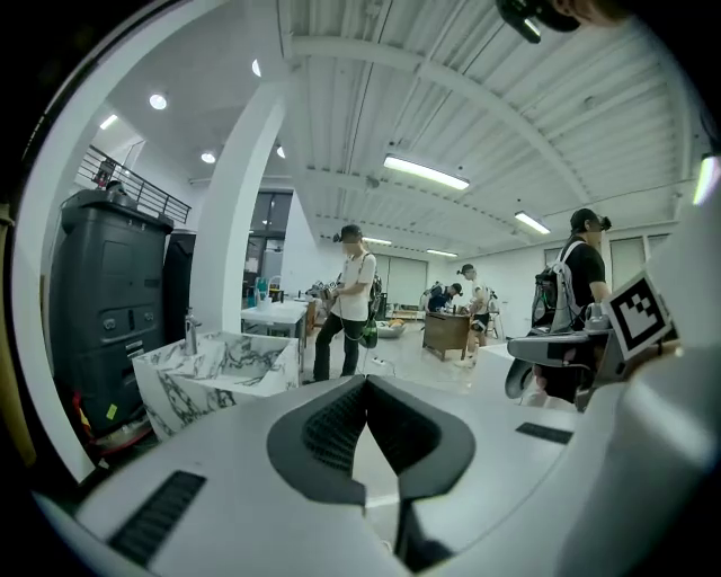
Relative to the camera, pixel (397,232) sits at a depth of 4.7 m.
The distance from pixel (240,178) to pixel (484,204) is 3.7 m.
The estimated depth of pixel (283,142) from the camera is 1.6 m.
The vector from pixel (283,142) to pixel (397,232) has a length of 3.7 m.
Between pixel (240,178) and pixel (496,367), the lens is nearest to pixel (240,178).
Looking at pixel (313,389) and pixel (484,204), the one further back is pixel (484,204).
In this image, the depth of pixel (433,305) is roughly 3.2 m.
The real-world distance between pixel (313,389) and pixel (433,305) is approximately 3.4 m.
